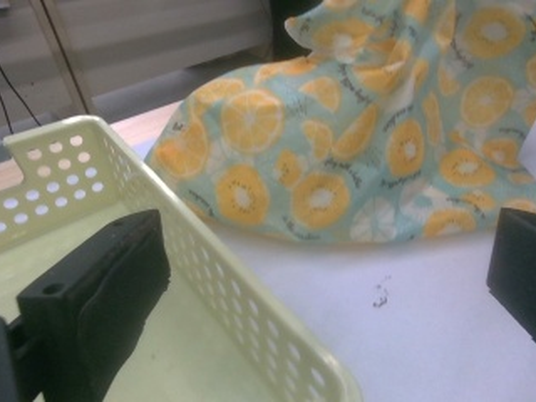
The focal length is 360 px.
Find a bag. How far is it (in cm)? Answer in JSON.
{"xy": [372, 143], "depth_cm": 27.0}
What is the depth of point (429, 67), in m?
0.283
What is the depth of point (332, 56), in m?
0.279
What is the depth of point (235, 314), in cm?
20.7
